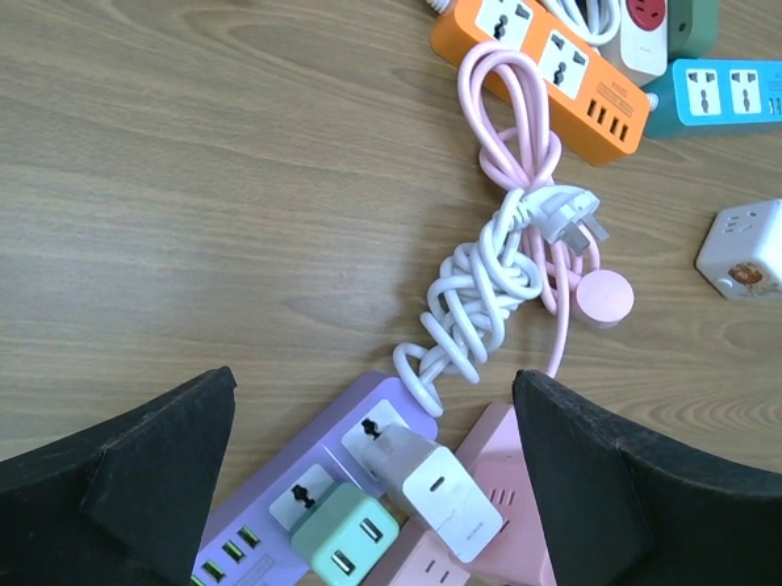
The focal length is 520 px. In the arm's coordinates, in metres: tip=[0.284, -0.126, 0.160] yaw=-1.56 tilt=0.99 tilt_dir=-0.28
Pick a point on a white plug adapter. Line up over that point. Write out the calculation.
White plug adapter: at (753, 255)
Where the gripper would land: (277, 363)
Error right in the picture ≈ 0.339 m
Error up in the picture ≈ 0.072 m
Picture right, in the arm's axes = (cos(yaw), sin(yaw)) = (cos(-1.56), sin(-1.56)) = (0.011, -1.000)
Picture up, in the arm's axes = (-sin(yaw), cos(yaw)) = (1.000, 0.011)
Move = error right × picture right + error up × picture up = 0.339 × (0.011, -1.000) + 0.072 × (1.000, 0.011) = (0.076, -0.338) m
New position = tip + move = (0.284, -0.126) + (0.076, -0.338) = (0.360, -0.464) m
Length of the move = √(0.076² + (-0.338)²) = 0.346 m
Lined up before the move (within 0.02 m)? 0.346 ≥ 0.02, so no
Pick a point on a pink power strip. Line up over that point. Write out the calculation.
Pink power strip: at (414, 584)
Where the gripper would land: (277, 363)
Error right in the picture ≈ 0.073 m
Error up in the picture ≈ -0.127 m
Picture right, in the arm's axes = (cos(yaw), sin(yaw)) = (cos(-1.56), sin(-1.56)) = (0.011, -1.000)
Picture up, in the arm's axes = (-sin(yaw), cos(yaw)) = (1.000, 0.011)
Move = error right × picture right + error up × picture up = 0.073 × (0.011, -1.000) + (-0.127) × (1.000, 0.011) = (-0.126, -0.074) m
New position = tip + move = (0.284, -0.126) + (-0.126, -0.074) = (0.158, -0.200) m
Length of the move = √((-0.126)² + (-0.074)²) = 0.146 m
Lined up before the move (within 0.02 m)? 0.146 ≥ 0.02, so no
